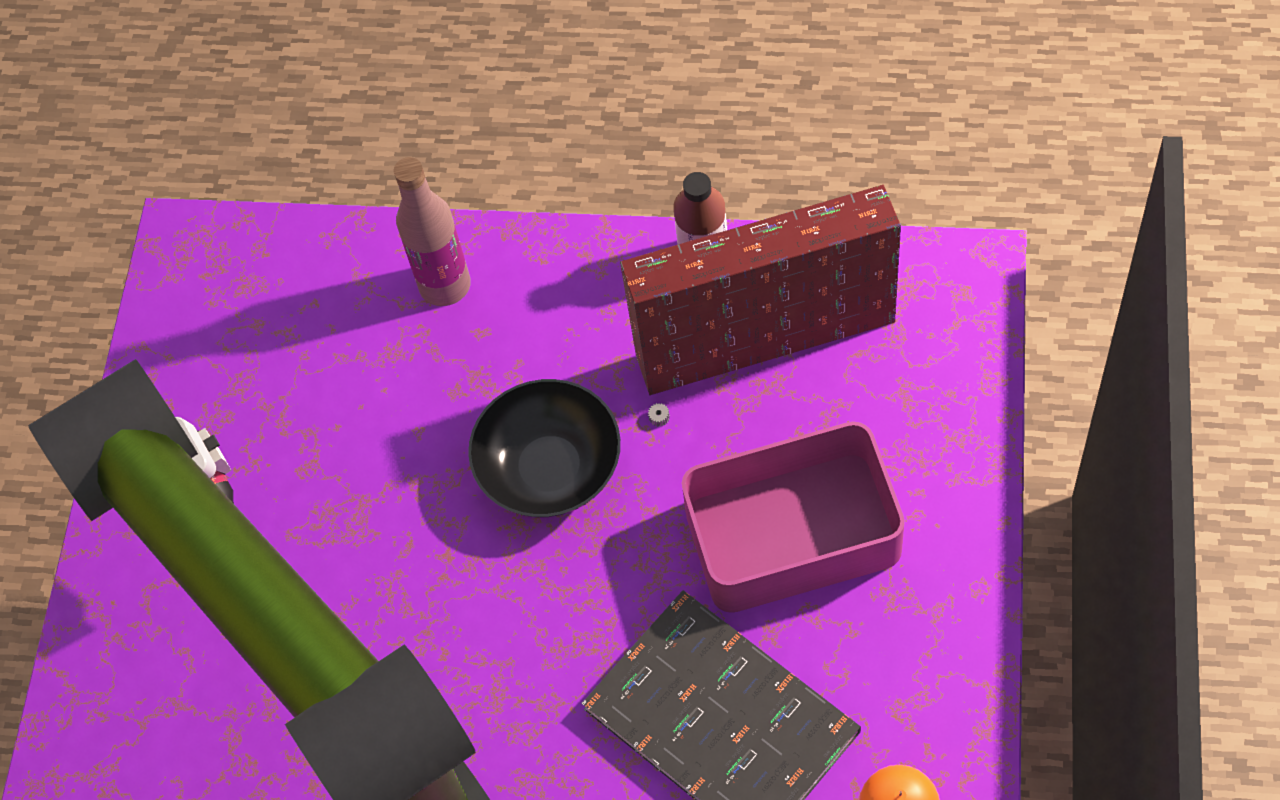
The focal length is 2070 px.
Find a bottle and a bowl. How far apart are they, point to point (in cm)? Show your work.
Bottle: pixel (429, 238), depth ≈ 220.0 cm
Bowl: pixel (544, 448), depth ≈ 222.6 cm
Gap in the image plane ≈ 25.5 cm
Depth gap = 222.6 - 220.0 = 2.6 cm
Straight-line distance = √(gap in the image plane² + depth gap²) = √(25.5² + 2.6²) = 25.6 cm
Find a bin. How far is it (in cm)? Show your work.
Location: (793, 516)
Edges: (774, 443), (815, 588)
Apparent size = √((815 - 774)² + (588 - 443)²) = 151 px
True size ≈ 15.6 cm
Depth = focal length × true size / apparent size = 2070 × 15.6 / 151 = 213.9 cm
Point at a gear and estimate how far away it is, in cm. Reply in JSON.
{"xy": [658, 415], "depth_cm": 222.4}
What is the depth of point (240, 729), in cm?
211.1
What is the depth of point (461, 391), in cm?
227.1
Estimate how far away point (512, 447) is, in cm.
222.8
